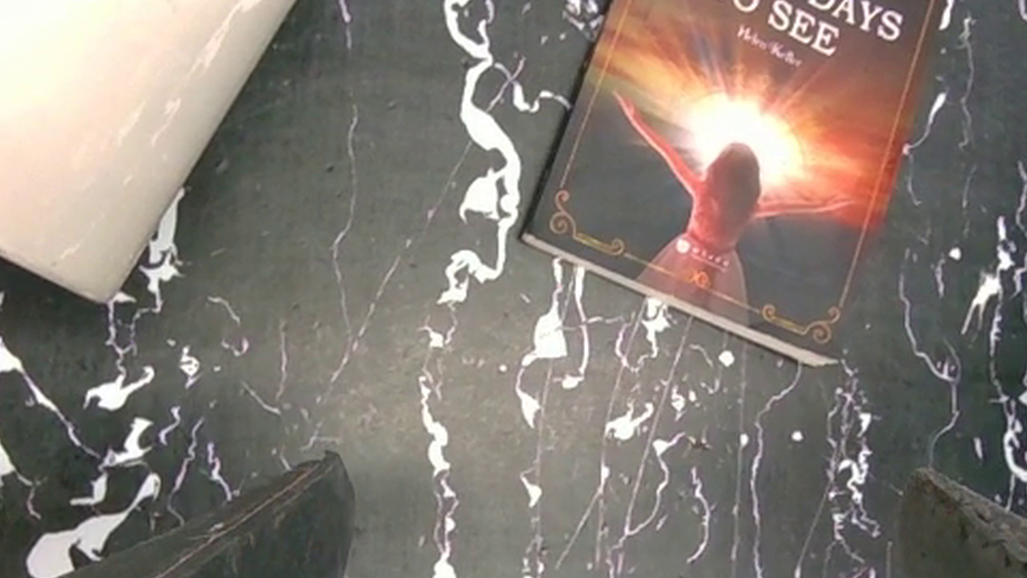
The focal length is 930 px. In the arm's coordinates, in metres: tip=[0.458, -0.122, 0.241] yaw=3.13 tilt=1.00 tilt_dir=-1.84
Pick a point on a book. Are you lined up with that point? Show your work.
Book: pixel (739, 125)
Spot straight below the gripper: (409, 458)
Gap right in the picture: about 0.135 m
Gap up in the picture: about 0.143 m
Picture right, in the arm's axes = (cos(yaw), sin(yaw)) = (cos(3.13), sin(3.13)) = (-1.000, 0.012)
Picture up, in the arm's axes = (-sin(yaw), cos(yaw)) = (-0.012, -1.000)
Move = gap right * picture right + gap up * picture up = 0.135 * (-1.000, 0.012) + 0.143 * (-0.012, -1.000) = (-0.137, -0.141) m
New position = tip + move = (0.458, -0.122) + (-0.137, -0.141) = (0.321, -0.263) m
Distance to move = sqrt((-0.137)^2 + (-0.141)^2) = 0.197 m
Lined up (within 0.02 m)? 0.197 >= 0.02, so no
